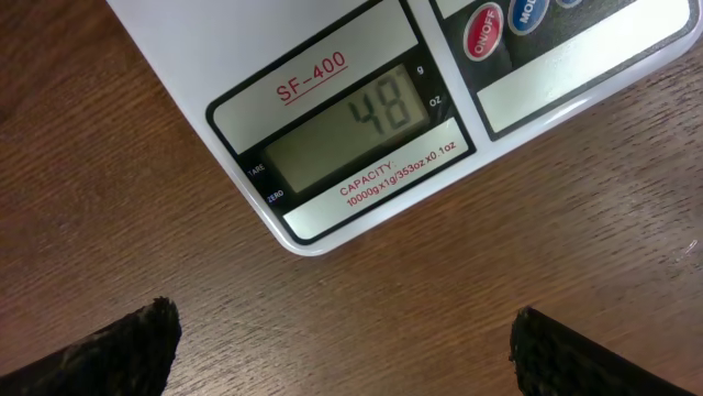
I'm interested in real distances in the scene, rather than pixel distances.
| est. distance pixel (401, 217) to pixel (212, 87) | 0.08 m |
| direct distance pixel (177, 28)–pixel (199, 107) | 0.02 m |
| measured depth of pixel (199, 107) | 0.11 m |
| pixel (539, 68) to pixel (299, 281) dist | 0.11 m |
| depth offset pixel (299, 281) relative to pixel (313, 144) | 0.03 m |
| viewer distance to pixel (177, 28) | 0.10 m |
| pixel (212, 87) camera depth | 0.11 m |
